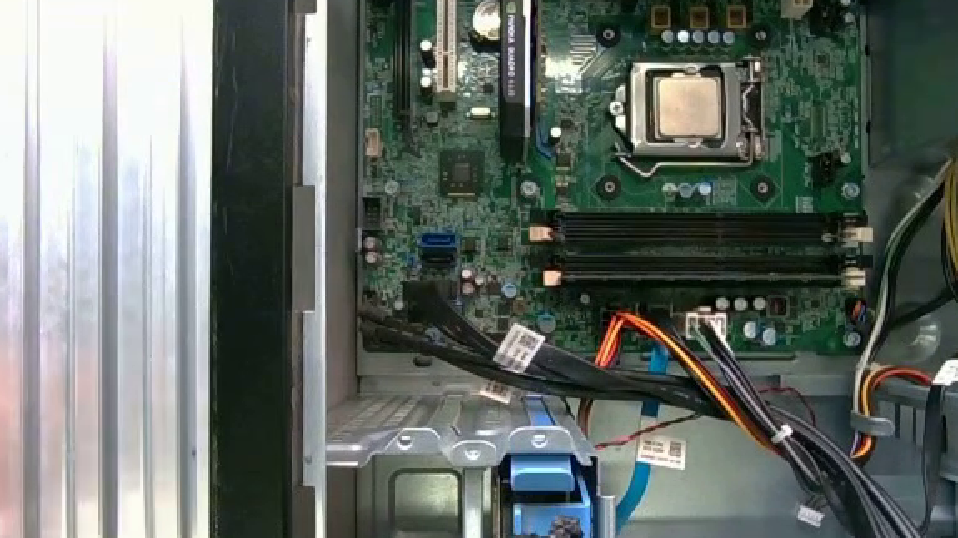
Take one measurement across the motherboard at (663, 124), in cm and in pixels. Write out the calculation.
True span ~ 24.4 cm
Edges: (364, 124), (863, 124)
Span in the image = 863 - 364 = 499 px
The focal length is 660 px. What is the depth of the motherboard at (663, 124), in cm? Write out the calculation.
Distance from the camera = focal length * true span / span in the image = 660 * 24.4 / 499 = 32.3 cm
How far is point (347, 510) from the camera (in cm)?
30.9
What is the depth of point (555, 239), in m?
0.306
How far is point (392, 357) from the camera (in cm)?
32.5
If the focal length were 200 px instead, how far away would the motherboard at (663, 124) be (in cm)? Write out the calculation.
Distance from the camera = focal length * true span / span in the image = 200 * 24.4 / 499 = 9.8 cm
